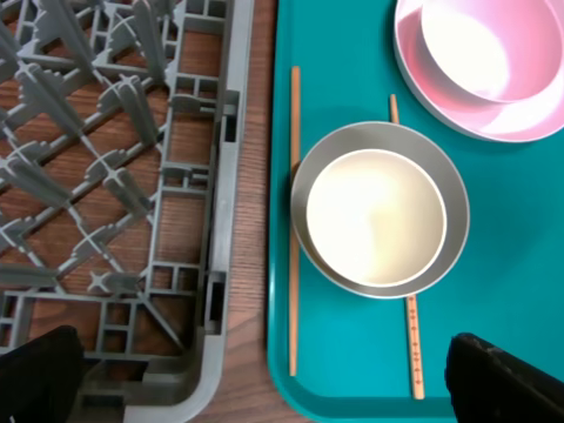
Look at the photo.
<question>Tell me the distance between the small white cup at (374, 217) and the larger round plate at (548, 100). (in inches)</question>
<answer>9.9</answer>
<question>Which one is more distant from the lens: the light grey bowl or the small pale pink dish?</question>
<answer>small pale pink dish</answer>
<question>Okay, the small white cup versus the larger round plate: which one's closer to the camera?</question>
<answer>small white cup</answer>
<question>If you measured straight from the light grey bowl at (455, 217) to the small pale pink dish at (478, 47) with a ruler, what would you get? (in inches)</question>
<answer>7.6</answer>
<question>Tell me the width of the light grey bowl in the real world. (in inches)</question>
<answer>4.7</answer>
